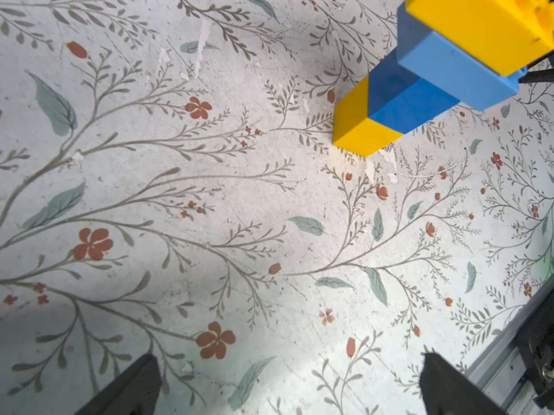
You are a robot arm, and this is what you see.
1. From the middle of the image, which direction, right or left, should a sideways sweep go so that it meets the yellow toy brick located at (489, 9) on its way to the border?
right
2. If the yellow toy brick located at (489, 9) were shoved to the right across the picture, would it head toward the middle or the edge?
the edge
